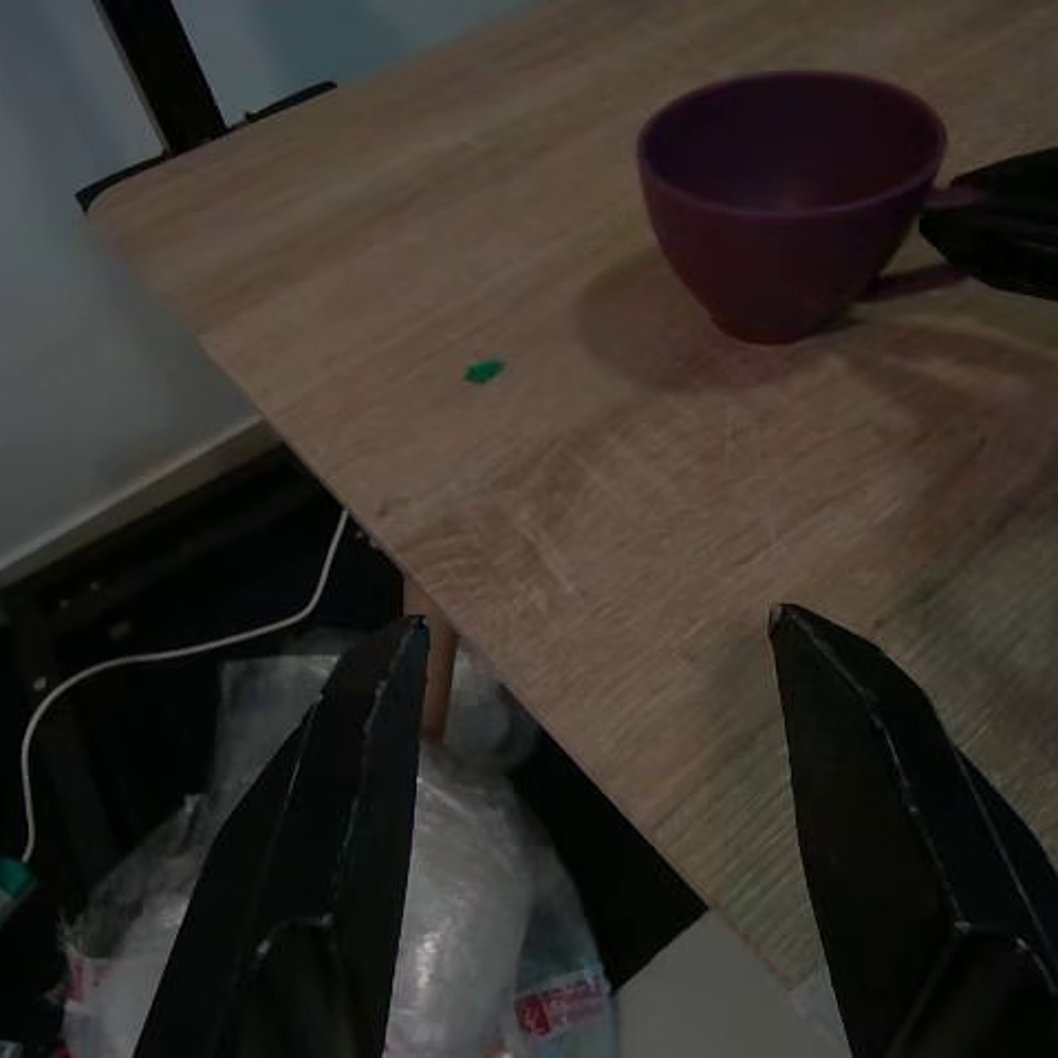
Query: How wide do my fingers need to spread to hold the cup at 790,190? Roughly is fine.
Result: 0.10 m
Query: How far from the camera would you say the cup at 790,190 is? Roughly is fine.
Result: 0.34 m
